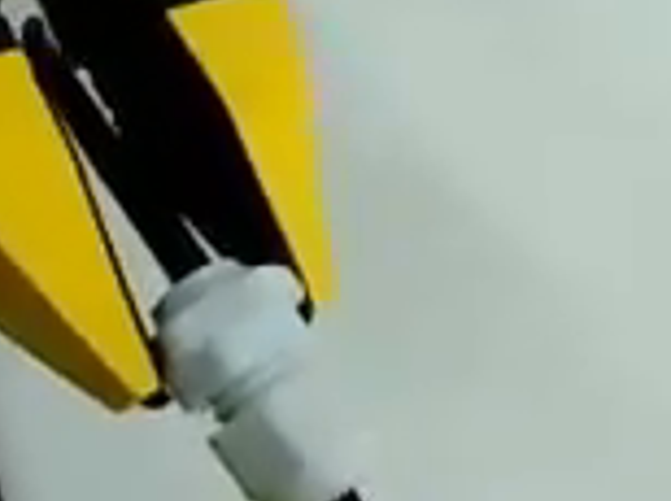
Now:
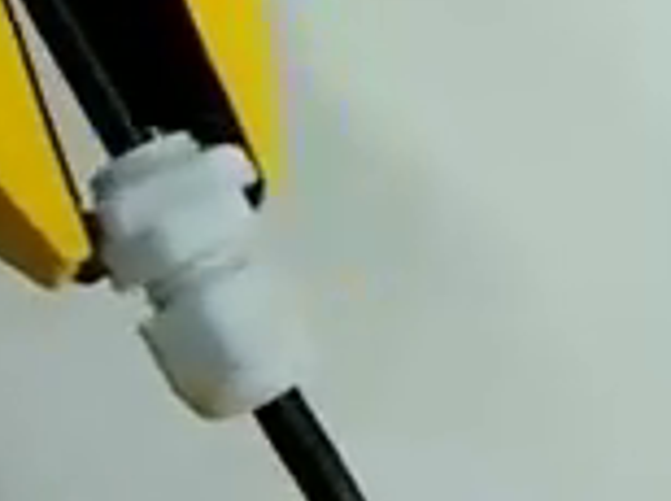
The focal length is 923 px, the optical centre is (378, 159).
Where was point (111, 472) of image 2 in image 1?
[151, 482]
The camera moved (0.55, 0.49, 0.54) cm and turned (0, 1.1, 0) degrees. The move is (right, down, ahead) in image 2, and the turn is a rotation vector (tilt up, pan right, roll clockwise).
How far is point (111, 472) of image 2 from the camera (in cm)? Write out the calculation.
Match in image 1: (151, 482)
Lens distortion: too large to triangulate
Estimated depth ≈ 25.6 cm
